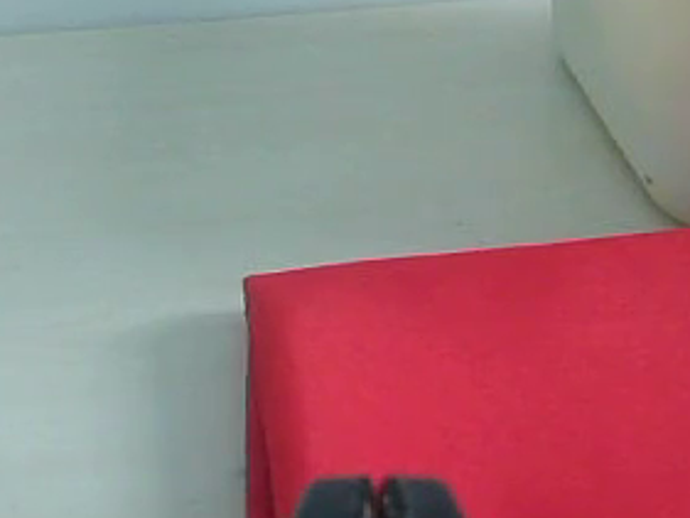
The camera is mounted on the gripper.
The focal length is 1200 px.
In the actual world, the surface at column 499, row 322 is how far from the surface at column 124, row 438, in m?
~0.130 meters
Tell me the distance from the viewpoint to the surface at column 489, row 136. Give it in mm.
The surface at column 489, row 136 sits about 545 millimeters away.
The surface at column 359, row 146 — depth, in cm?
54.3 centimeters or so.
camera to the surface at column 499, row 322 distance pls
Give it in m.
Estimated at 0.407 meters.
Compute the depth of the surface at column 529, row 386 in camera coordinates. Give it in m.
It's 0.384 meters away.
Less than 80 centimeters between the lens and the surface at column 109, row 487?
Yes
